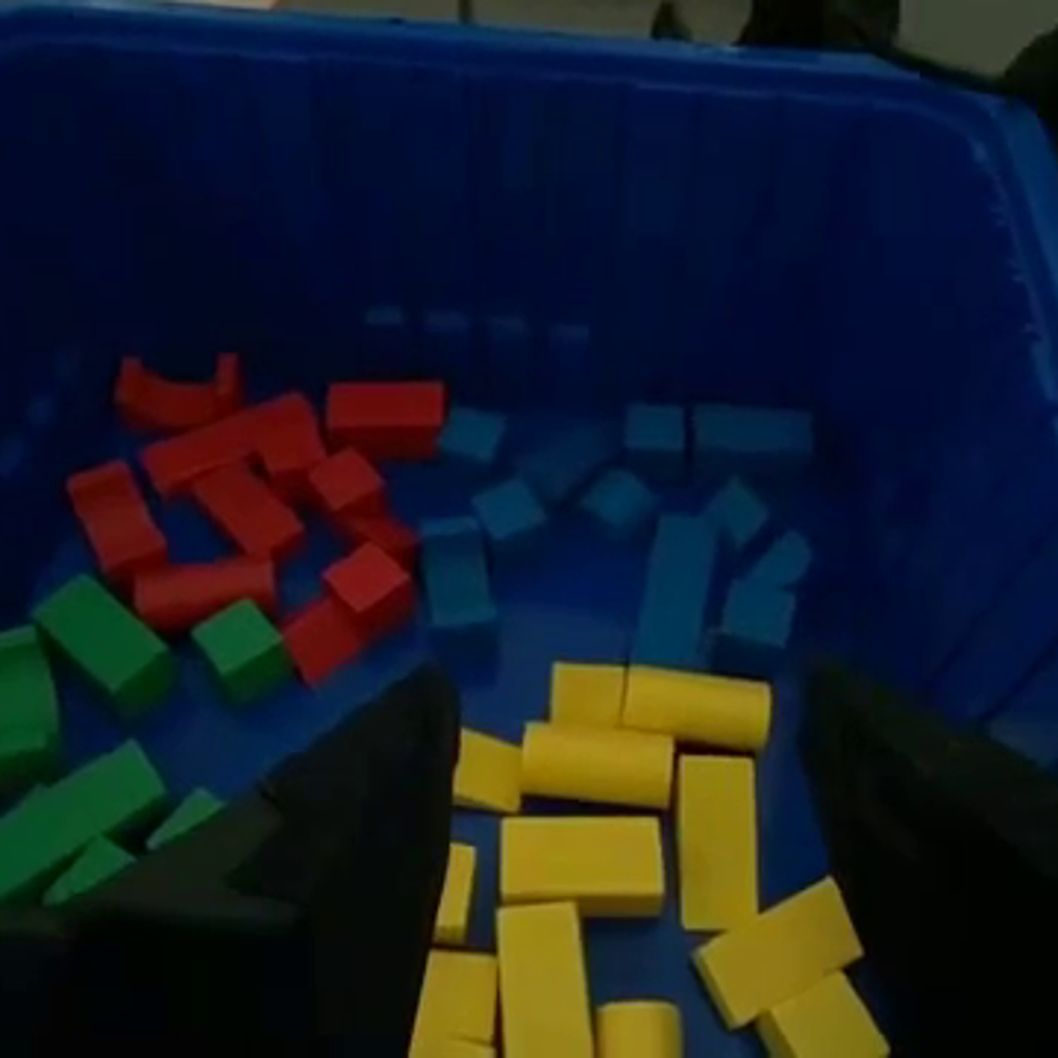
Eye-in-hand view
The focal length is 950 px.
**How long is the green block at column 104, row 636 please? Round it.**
about 3 in

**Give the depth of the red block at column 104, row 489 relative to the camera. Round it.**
about 18 in

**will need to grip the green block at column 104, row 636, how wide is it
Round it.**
about 1 in

